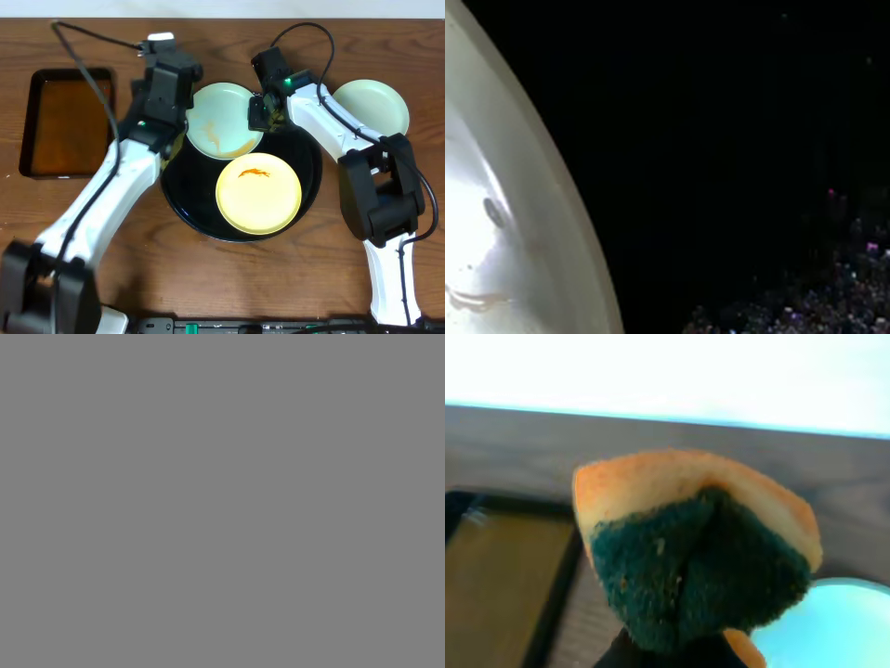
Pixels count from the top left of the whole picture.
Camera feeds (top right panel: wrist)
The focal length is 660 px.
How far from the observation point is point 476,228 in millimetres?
98

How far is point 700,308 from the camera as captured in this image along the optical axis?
10.3 centimetres

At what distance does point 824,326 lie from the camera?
103mm

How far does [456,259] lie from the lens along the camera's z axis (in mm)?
100

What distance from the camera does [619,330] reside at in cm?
9.2

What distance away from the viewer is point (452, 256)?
0.100m

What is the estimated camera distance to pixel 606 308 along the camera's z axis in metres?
0.093

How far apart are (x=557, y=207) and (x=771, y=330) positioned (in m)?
0.038

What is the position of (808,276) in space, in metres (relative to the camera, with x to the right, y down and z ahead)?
(0.021, 0.016, 0.101)

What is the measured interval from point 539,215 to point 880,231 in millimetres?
50

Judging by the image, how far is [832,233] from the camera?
0.099m

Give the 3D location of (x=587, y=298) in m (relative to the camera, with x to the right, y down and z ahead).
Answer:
(-0.012, 0.019, 0.095)

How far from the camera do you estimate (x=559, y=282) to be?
0.097m

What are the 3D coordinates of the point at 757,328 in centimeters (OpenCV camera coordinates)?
(1.4, 2.5, 10.4)
